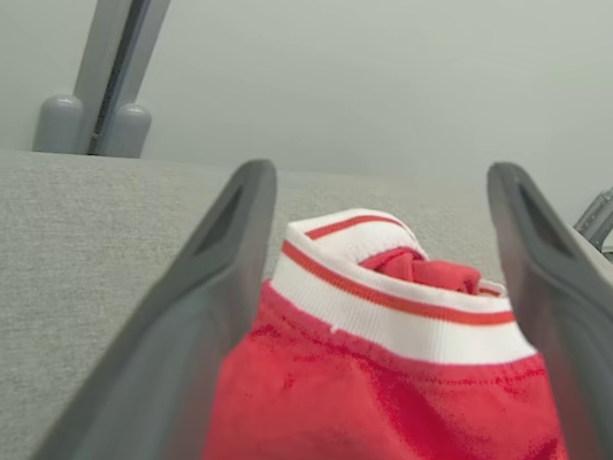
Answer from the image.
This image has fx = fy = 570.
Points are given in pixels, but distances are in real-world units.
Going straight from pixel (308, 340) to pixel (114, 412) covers 3.8 inches.
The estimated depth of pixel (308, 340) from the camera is 6.3 inches.
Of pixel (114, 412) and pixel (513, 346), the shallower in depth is pixel (114, 412).
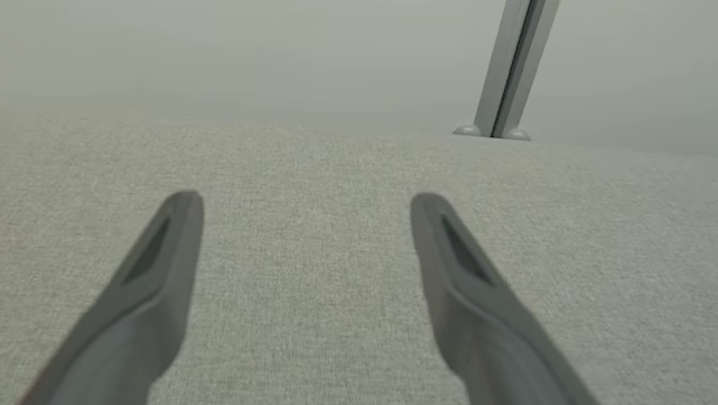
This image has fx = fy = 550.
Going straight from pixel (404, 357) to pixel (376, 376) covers 0.7 inches.
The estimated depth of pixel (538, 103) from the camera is 30.1 inches.
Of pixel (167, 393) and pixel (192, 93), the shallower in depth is pixel (167, 393).
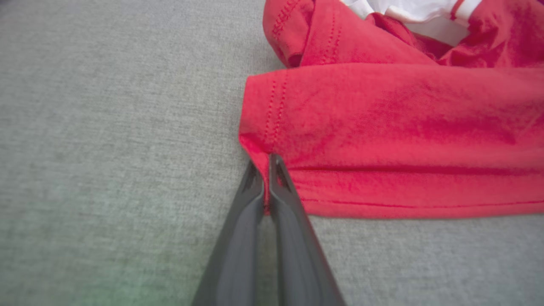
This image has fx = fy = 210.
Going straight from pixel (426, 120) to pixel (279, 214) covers 3.4 inches.
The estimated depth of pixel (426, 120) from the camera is 3.9 inches.
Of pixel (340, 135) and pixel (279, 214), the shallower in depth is pixel (279, 214).
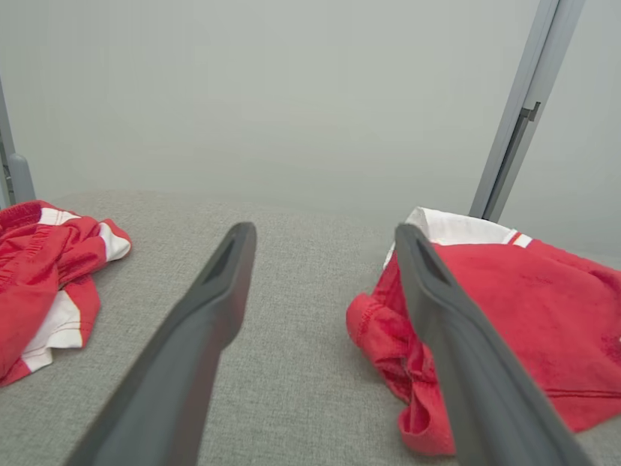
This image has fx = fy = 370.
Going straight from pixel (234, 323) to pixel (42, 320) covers 8.9 inches.
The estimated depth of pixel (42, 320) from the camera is 9.7 inches.
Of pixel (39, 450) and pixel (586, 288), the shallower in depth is pixel (39, 450).
